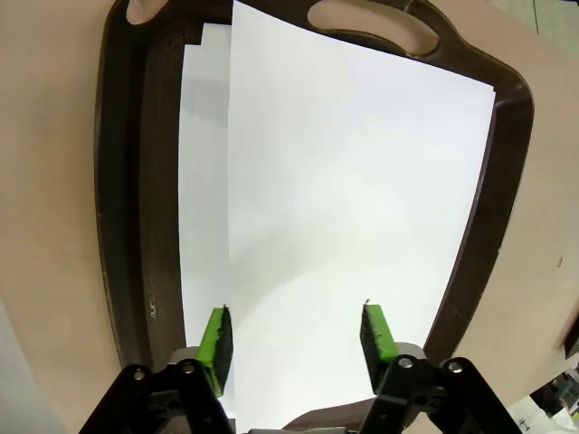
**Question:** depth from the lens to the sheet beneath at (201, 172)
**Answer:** 181 mm

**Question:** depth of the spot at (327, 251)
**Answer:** 225 mm

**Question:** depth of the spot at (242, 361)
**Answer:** 243 mm

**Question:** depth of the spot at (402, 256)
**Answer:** 246 mm

